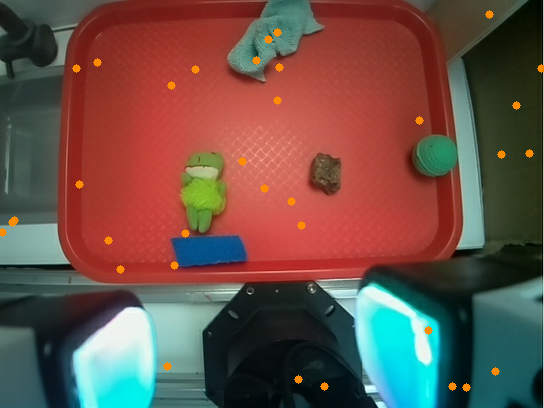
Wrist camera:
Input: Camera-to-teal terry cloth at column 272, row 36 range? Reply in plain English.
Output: The teal terry cloth at column 272, row 36 sits 289 millimetres from the camera.
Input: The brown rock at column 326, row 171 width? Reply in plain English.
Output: Edge to edge, the brown rock at column 326, row 171 spans 29 millimetres.
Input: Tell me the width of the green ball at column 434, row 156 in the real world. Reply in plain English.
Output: A gripper closing on the green ball at column 434, row 156 needs an opening of about 42 millimetres.
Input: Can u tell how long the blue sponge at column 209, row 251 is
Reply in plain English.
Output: At its longest, the blue sponge at column 209, row 251 measures roughly 68 millimetres.
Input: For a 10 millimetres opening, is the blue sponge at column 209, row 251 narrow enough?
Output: no
